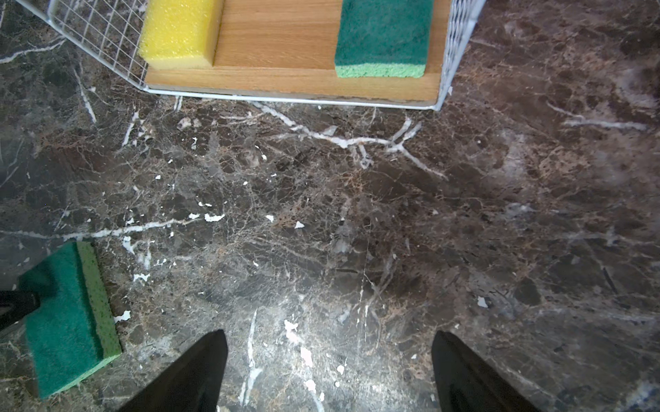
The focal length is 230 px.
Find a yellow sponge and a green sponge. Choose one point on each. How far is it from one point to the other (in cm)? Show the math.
Yellow sponge: at (182, 23), depth ≈ 21.8 cm
Green sponge: at (383, 27), depth ≈ 17.5 cm
Difference across the image ≈ 18.3 cm
Depth difference = 21.8 - 17.5 = 4.3 cm
Straight-line distance = √(difference across the image² + depth difference²) = √(18.3² + 4.3²) = 18.8 cm
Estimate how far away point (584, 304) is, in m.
0.16
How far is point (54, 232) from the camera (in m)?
0.26
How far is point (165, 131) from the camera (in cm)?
24.8
